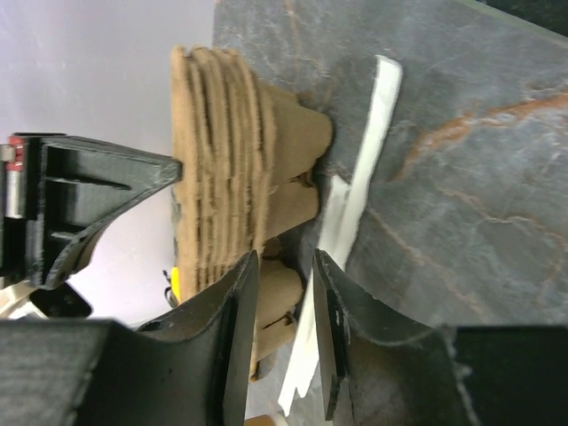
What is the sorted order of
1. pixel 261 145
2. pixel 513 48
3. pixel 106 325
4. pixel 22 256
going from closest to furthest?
pixel 106 325
pixel 513 48
pixel 261 145
pixel 22 256

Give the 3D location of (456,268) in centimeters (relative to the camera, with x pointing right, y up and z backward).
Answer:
(6.1, -2.0, -12.7)

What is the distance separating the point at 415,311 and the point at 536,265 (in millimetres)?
57

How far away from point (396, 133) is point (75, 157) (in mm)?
191

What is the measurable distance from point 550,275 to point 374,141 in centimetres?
8.3

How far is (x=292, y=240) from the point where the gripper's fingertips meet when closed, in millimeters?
95

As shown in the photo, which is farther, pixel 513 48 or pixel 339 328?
pixel 513 48

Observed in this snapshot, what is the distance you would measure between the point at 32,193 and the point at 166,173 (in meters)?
0.079

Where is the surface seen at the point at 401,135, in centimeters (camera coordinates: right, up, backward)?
(4.6, 3.2, -14.1)

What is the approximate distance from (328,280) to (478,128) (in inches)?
2.70

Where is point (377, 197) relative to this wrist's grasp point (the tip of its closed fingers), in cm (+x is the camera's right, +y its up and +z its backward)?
(4.2, 2.6, -1.1)

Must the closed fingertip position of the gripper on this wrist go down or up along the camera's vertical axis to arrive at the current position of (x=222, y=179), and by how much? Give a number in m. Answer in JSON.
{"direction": "up", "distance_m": 0.034}

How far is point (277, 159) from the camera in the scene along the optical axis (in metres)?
0.166

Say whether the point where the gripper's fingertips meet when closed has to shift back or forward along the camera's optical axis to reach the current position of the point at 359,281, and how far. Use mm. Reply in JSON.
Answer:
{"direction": "forward", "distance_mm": 33}

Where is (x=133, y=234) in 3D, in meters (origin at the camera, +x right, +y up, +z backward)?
(-0.244, -0.032, -0.543)

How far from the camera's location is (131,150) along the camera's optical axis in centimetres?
22.2

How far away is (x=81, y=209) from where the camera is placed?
0.226 m

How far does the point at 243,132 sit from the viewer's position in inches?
6.02

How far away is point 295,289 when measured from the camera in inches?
9.25

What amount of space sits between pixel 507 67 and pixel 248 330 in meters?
0.109

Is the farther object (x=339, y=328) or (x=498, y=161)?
(x=498, y=161)

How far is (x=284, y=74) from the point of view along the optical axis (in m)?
0.222

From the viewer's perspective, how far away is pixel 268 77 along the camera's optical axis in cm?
24.2

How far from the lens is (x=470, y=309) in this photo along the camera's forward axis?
0.124m

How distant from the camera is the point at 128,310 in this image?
26.31 inches

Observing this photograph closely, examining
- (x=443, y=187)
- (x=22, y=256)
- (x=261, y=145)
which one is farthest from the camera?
(x=22, y=256)

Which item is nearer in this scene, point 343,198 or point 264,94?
point 264,94
